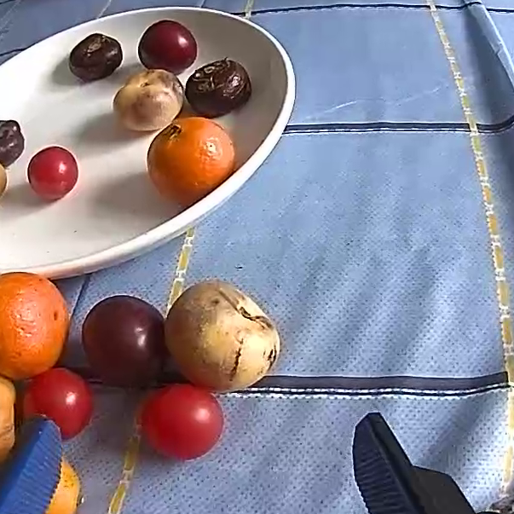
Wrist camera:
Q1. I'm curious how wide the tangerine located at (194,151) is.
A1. 0.044 m.

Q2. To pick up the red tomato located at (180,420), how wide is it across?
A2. 0.030 m.

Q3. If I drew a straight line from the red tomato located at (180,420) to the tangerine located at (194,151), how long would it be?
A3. 0.126 m.

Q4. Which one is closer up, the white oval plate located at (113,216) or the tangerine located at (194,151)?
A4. The tangerine.

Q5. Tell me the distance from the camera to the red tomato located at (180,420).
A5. 0.193 m.

